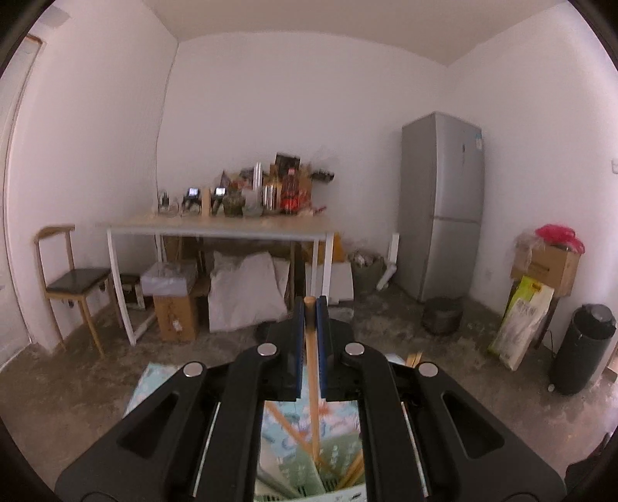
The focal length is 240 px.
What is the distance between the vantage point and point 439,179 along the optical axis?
1.653 metres

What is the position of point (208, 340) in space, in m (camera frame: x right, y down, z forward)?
(-0.615, 0.571, 1.253)

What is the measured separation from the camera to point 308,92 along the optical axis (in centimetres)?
202.1

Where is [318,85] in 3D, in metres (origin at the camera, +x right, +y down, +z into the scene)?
(0.079, -1.622, 2.013)

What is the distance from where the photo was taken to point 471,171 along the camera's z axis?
1662 millimetres

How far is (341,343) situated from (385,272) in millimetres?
2212

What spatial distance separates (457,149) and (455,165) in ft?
0.480

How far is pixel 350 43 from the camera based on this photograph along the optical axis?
193.2cm

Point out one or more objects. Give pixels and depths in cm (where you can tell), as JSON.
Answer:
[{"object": "wooden chair", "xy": [68, 278]}, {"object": "grey fridge", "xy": [442, 204], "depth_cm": 169.6}, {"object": "white table", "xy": [216, 228], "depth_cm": 93.0}, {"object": "cooking pot", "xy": [442, 315], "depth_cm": 135.8}]

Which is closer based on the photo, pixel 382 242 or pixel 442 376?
pixel 442 376

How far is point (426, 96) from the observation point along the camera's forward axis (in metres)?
2.091

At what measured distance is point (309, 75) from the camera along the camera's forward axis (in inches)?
78.16

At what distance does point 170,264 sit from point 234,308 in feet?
1.676

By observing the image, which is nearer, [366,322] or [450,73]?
[366,322]

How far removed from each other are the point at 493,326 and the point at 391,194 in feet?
5.222

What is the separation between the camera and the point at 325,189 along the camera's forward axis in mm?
2193

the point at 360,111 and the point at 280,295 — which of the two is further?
the point at 360,111

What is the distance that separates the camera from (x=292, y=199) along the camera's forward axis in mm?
1403
